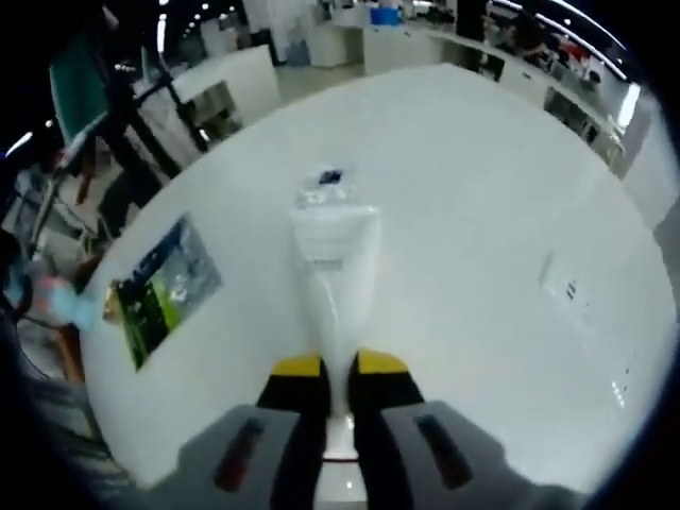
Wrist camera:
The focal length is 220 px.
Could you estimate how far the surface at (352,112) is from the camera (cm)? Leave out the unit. 28.5
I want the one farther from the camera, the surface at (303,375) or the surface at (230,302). surface at (230,302)
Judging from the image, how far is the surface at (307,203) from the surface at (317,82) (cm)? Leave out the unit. 276.4
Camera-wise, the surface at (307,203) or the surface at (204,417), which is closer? surface at (204,417)
